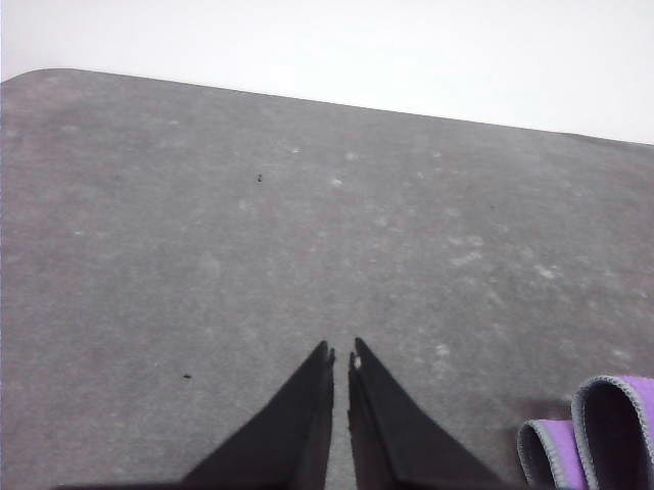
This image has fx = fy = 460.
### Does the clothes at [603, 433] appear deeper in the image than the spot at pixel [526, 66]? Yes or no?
No.

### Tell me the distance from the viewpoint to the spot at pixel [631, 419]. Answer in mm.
Depth: 228 mm.

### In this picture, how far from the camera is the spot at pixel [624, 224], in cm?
The depth is 49.4 cm.

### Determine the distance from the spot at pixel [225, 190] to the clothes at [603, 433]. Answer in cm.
They're about 34.4 cm apart.

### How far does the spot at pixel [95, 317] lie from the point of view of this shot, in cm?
The spot at pixel [95, 317] sits about 27.8 cm away.

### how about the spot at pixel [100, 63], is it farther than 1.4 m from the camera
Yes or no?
No.

